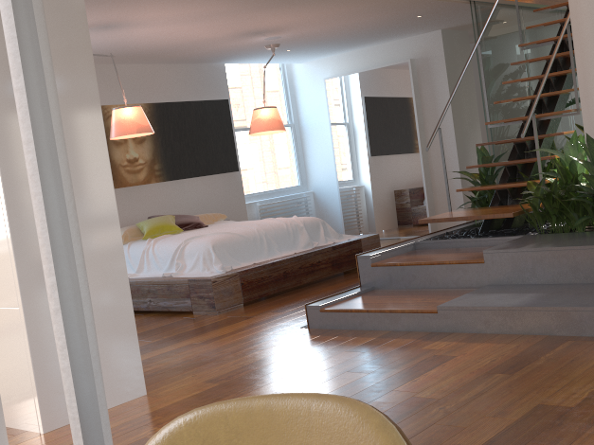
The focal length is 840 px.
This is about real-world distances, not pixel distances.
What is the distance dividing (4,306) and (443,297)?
2.53 meters

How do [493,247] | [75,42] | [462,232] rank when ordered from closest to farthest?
[75,42] < [493,247] < [462,232]

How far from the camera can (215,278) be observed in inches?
256

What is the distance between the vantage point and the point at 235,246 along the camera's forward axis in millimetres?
7115

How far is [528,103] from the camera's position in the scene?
8046 millimetres

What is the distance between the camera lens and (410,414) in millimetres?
3396

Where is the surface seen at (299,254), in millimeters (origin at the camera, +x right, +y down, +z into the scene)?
(27, 276, 7304)

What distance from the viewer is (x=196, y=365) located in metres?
4.85

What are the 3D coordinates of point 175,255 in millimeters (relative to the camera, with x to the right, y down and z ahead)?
(-1031, 278, 7202)

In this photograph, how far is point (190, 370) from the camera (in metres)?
4.76

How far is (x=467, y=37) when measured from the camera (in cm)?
994

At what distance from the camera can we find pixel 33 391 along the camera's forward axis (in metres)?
3.93

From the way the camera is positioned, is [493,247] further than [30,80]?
Yes

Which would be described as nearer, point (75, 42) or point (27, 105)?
point (27, 105)

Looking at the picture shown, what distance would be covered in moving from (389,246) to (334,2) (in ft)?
7.21

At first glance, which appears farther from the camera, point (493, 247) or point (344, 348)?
point (493, 247)

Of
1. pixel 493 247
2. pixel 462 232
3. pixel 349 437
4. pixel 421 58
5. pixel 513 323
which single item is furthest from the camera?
pixel 421 58

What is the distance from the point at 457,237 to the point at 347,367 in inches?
89.2

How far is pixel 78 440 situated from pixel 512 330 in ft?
9.34

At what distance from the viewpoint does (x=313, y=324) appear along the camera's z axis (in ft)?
17.8

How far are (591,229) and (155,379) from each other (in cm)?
307

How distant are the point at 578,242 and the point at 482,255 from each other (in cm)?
68

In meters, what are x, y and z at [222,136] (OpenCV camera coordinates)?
(-0.87, -1.00, 9.78)
